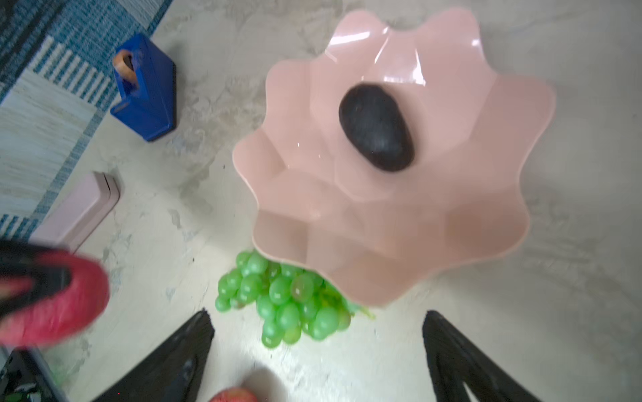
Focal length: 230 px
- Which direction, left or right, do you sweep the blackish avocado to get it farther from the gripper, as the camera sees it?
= right
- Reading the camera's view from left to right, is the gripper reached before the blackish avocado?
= yes
